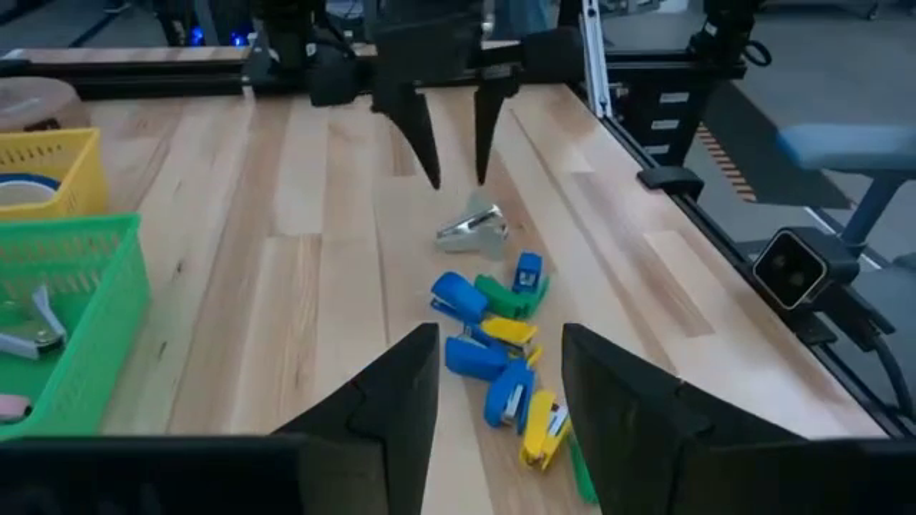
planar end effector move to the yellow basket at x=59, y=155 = 33.9 centimeters to the left / 0.9 centimeters up
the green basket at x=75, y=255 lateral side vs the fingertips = Left
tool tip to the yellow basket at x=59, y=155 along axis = 28.4 centimeters
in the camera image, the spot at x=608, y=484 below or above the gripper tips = Below
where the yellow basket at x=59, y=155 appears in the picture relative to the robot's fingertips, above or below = Above
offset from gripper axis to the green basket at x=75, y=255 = 26.1 centimeters to the left / 4.2 centimeters down
